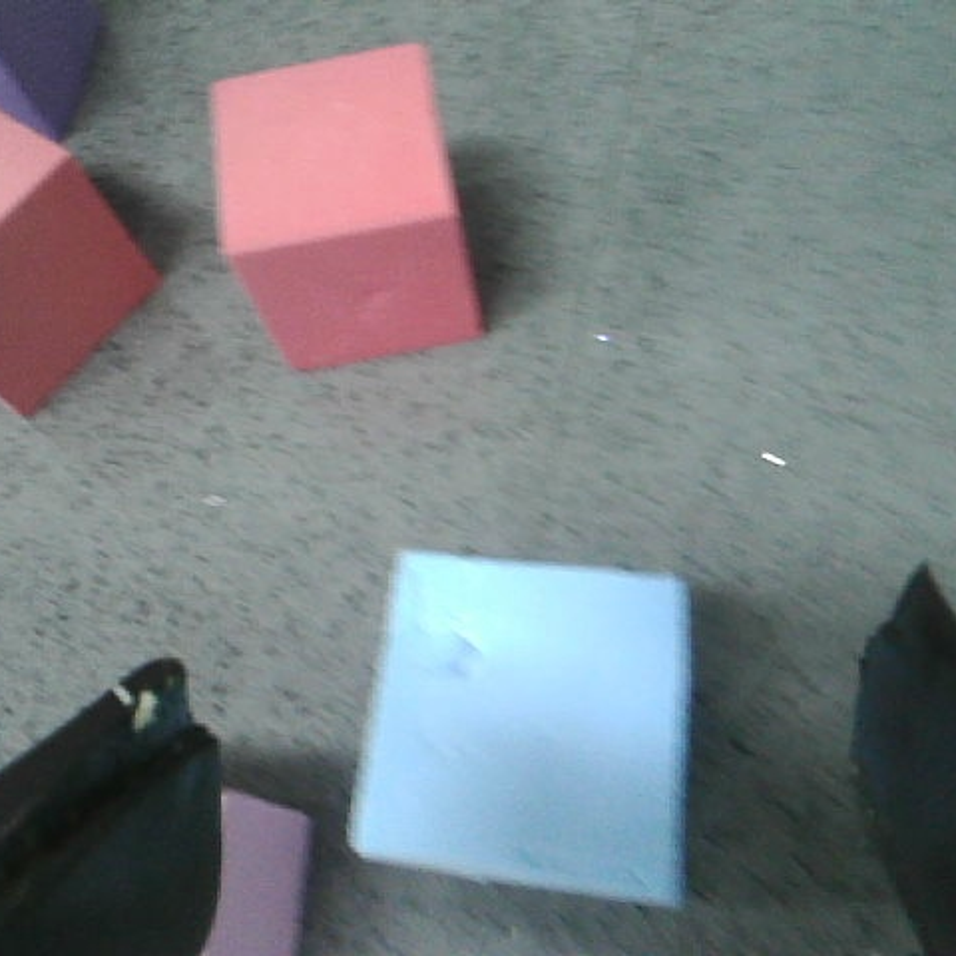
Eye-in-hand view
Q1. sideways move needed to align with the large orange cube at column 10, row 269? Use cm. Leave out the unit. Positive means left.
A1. +14.1

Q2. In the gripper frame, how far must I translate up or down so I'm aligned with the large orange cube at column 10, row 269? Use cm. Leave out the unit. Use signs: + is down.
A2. -2.3

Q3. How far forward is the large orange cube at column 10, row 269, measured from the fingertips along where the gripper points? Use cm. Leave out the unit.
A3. 17.4

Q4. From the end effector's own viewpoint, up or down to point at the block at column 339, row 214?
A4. up

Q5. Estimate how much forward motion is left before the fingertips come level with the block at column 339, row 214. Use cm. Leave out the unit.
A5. 16.1

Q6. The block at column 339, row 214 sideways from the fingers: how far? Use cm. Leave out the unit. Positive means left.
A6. +4.8

